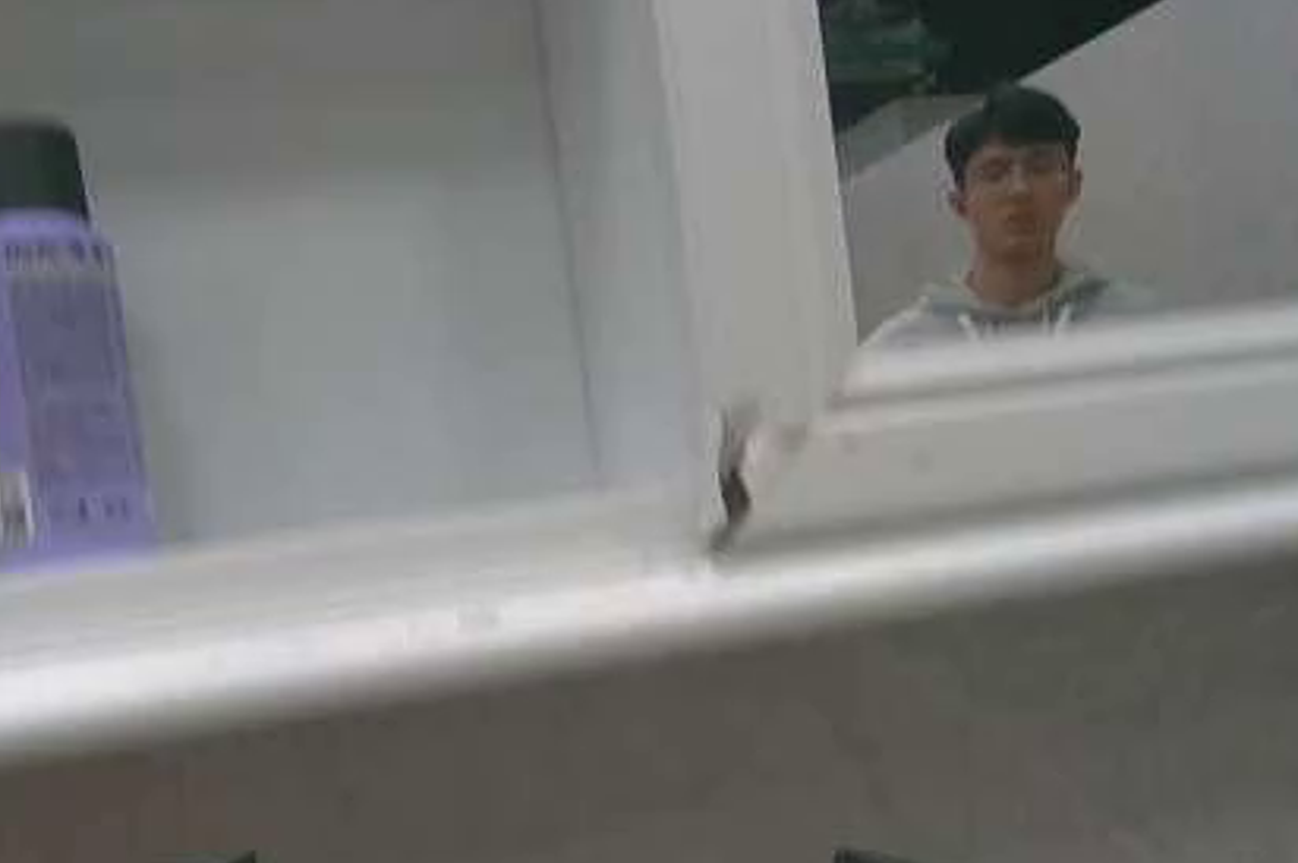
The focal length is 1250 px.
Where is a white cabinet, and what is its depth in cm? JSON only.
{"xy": [196, 622], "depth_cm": 30.4}
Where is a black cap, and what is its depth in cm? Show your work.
Position in the image: (20, 171)
Edge pixels: (17, 122), (21, 210)
Apparent size = √((21 - 17)² + (210 - 122)²) = 88 px
Physical size ≈ 2.4 cm
Depth = focal length · physical size / apparent size = 1250 · 2.4 / 88 = 34.1 cm
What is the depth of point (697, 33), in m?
0.325
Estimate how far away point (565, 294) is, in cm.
43.7
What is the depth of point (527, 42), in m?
0.430
